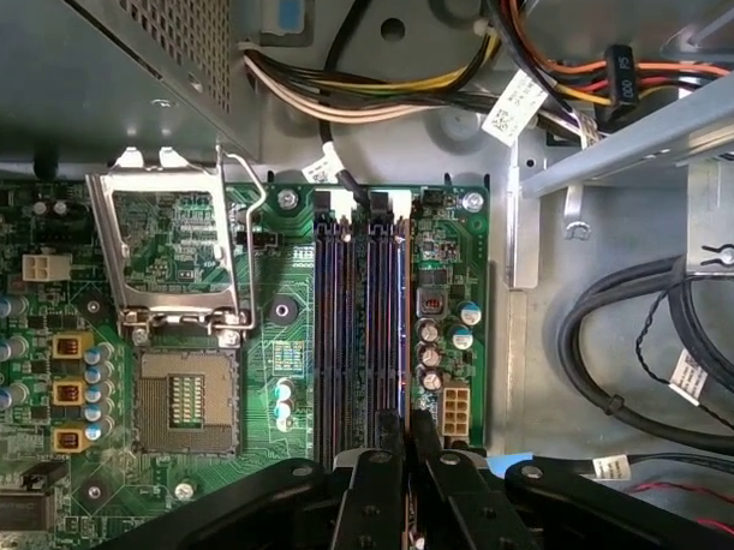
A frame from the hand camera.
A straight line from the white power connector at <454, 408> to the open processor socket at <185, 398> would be 0.105 m long.
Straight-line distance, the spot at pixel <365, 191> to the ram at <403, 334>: 0.056 m.
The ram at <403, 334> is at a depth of 0.174 m.
